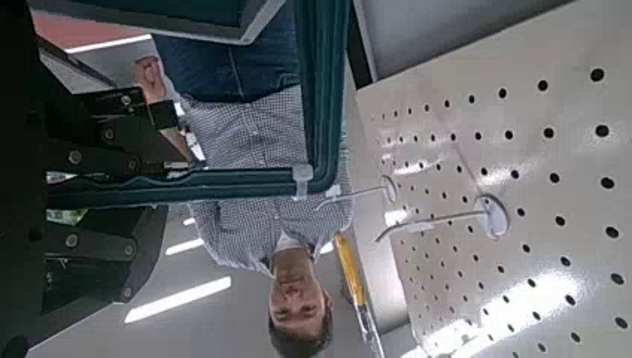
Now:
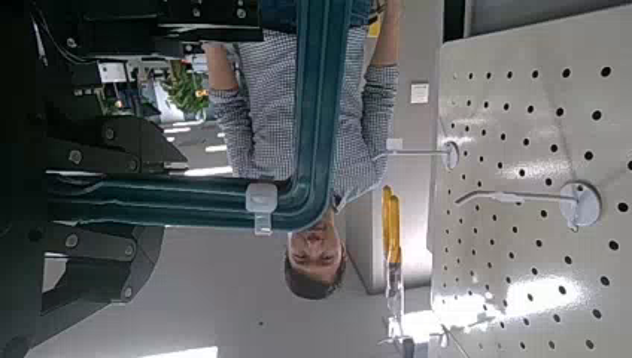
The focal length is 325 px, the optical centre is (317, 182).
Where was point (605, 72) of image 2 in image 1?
[472, 99]
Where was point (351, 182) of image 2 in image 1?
[322, 229]
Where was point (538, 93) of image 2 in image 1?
[434, 123]
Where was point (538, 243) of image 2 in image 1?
[475, 258]
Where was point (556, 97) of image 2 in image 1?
[447, 125]
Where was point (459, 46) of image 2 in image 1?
[371, 91]
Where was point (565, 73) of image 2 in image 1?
[446, 104]
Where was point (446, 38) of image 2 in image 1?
[359, 85]
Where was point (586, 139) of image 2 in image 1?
[478, 157]
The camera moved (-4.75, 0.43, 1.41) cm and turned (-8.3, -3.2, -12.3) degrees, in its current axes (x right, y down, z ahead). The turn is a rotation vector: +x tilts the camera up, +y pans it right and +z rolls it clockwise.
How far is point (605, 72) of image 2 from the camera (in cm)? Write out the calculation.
Match in image 1: (472, 99)
Lens distortion: small
Corrected for the turn = (472, 99) rotated by (8.3, 3.2, 12.3) degrees = (523, 84)
Disparity in x = 523 - 605 = -82 px
Pixels from centre = 523 - 317 = 206 px
Depth = (focal length * move right - pixels from centre * move ahead) / disparity = (325 * (-4.75) - 206 * 1.41) / (-82) = (-1543.75 - 290.46) / (-82) = -1834.21 / (-82) = 22.4 cm
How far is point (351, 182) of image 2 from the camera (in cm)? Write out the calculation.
Match in image 1: (322, 229)
Lens distortion: small
Corrected for the turn = (322, 229) rotated by (8.3, 3.2, 12.3) degrees = (335, 184)
Disparity in x = 335 - 351 = -16 px
Pixels from centre = 335 - 317 = 18 px
Depth = (focal length * move right - pixels from centre * move ahead) / disparity = (325 * (-4.75) - 18 * 1.41) / (-16) = (-1543.75 - 25.38) / (-16) = -1569.13 / (-16) = 98.1 cm
